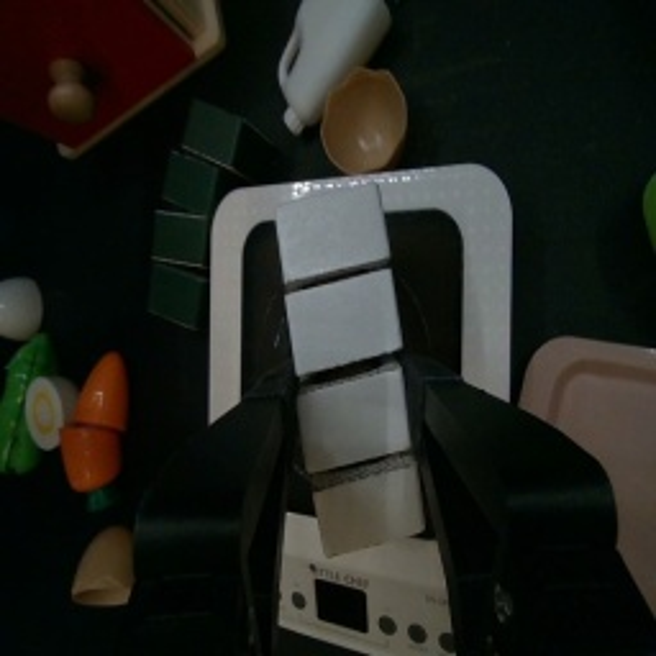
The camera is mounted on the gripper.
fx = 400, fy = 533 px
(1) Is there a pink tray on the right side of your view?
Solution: Yes, there is.
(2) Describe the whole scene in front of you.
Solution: In dim light, my two black gripper fingers are around a row of four white blocks above a white-framed black device with buttons. Around it on a dark surface are a row of dark green blocks, a white jug-shaped bottle, a brown eggshell-like cup and toy food, including an orange carrot. A pink tray is at the right and a red and wooden object is at the top left.
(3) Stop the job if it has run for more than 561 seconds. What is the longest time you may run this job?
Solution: I may run this job for up to 561 seconds.
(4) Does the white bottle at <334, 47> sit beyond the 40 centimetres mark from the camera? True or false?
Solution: False
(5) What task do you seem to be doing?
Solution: Moving a row of white blocks
